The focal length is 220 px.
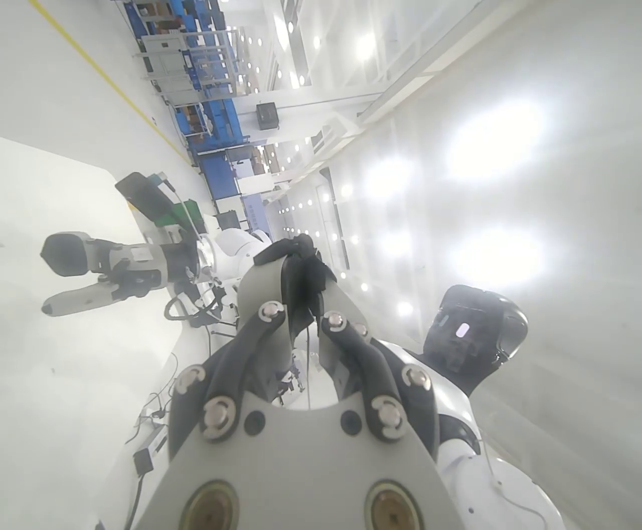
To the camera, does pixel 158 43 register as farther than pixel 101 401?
Yes

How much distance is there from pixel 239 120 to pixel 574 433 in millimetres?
10191

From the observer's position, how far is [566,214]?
3.786 meters

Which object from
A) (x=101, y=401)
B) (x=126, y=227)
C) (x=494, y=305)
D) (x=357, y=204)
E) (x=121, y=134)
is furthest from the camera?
(x=357, y=204)

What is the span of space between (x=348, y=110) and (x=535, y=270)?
6.196 metres

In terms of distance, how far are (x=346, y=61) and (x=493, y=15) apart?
3.769 meters

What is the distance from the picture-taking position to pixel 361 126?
22.570ft

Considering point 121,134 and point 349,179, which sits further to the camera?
point 349,179

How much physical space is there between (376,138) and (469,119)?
2.725 metres

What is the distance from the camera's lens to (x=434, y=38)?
4876 mm

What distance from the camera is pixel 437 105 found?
5238 mm

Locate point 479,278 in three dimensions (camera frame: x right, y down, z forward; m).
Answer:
(3.960, 0.362, 5.184)

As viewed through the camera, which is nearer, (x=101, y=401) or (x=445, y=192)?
(x=101, y=401)

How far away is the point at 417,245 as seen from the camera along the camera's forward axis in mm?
6466

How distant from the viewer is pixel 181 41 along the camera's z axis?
4.076 meters

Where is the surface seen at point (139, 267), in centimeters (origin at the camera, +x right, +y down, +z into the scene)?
(-23.1, 0.6, 30.4)

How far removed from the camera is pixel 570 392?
432.3 centimetres

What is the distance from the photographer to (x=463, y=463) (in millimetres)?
346

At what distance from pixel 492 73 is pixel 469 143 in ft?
3.867

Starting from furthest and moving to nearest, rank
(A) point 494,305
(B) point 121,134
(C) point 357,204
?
(C) point 357,204
(B) point 121,134
(A) point 494,305

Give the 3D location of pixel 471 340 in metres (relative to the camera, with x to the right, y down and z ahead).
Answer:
(0.376, 0.178, 0.518)

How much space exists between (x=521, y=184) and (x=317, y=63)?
262.96 inches

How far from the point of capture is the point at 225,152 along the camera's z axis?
241.14 inches
